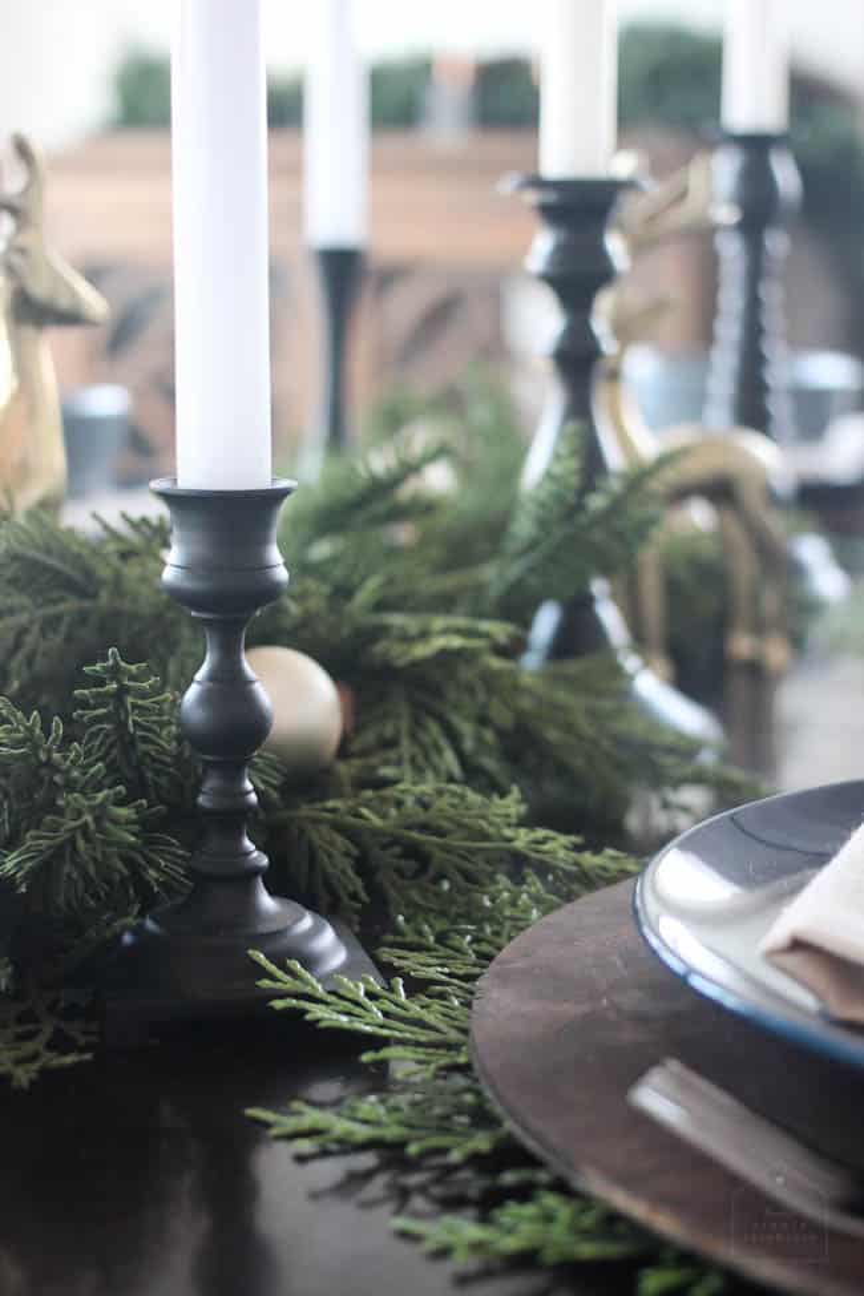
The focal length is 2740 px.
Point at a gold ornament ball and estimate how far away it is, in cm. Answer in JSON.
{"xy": [299, 709], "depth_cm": 69.9}
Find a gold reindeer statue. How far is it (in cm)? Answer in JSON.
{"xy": [697, 455], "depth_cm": 93.3}
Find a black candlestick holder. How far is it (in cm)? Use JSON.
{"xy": [569, 399], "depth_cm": 84.7}
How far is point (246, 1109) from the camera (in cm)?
59.3
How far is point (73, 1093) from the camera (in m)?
0.60
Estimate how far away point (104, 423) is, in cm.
98.6
